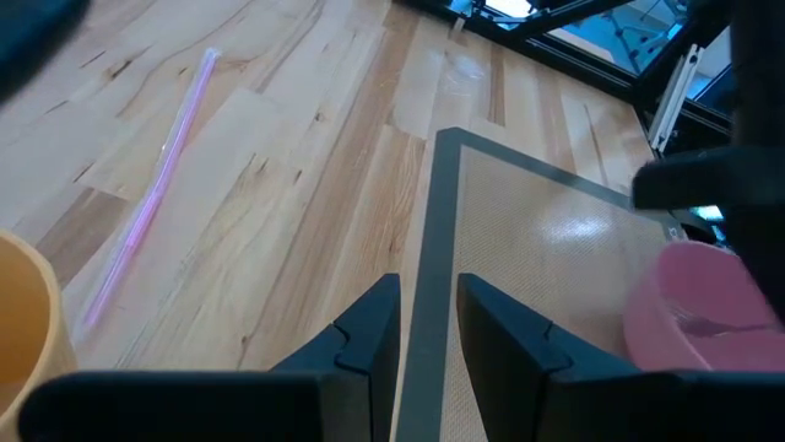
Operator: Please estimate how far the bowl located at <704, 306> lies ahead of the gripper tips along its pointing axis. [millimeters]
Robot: 208 mm.
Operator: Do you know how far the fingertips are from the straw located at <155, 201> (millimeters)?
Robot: 227 mm.
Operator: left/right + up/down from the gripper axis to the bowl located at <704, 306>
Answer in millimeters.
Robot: 264 mm right, 132 mm down.
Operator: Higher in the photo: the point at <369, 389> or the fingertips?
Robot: The fingertips.
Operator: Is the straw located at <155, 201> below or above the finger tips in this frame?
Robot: Above.
